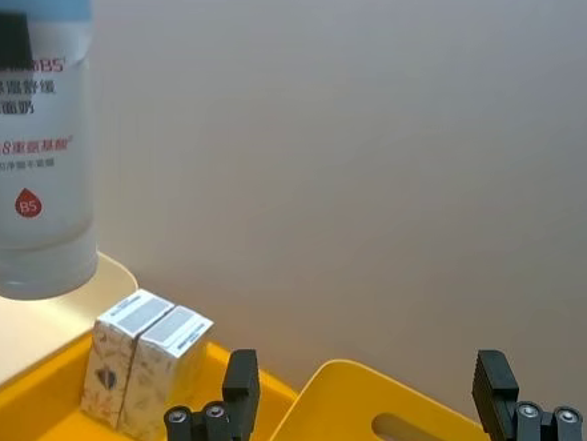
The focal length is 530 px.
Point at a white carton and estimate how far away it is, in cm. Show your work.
Pixel: (119, 325)
Edge pixels: (88, 412), (145, 290)
Size in the image = sqrt((145 - 88)^2 + (412 - 290)^2) = 135 px
Real size ≈ 10.9 cm
Distance from the camera = focal length * real size / size in the image = 530 * 10.9 / 135 = 42.8 cm
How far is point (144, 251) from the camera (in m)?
0.498
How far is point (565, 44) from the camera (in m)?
0.335
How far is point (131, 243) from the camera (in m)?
0.501
